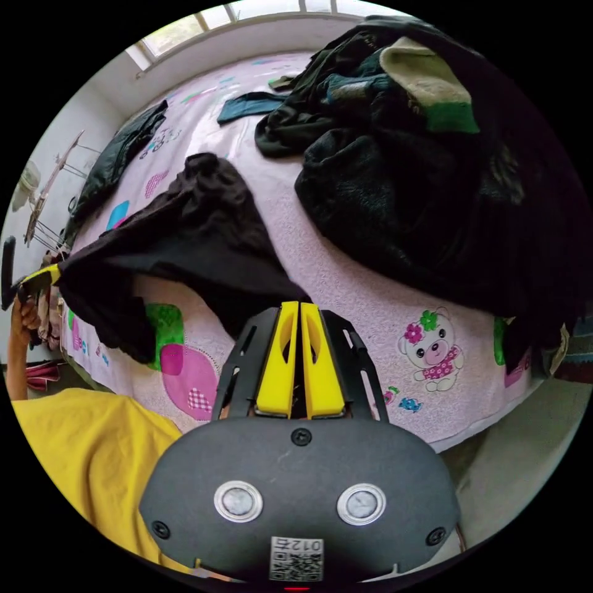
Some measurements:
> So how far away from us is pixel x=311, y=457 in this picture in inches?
1.5 in
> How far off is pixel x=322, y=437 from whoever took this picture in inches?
1.7 in
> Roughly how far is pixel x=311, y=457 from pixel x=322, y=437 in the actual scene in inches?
0.3 in
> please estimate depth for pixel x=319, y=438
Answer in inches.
1.7 in
